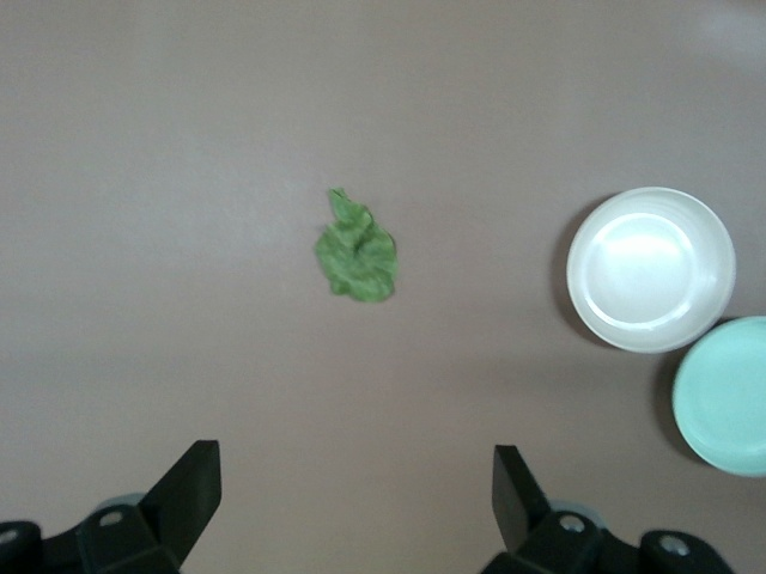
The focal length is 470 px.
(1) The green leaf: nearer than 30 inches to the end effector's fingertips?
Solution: Yes.
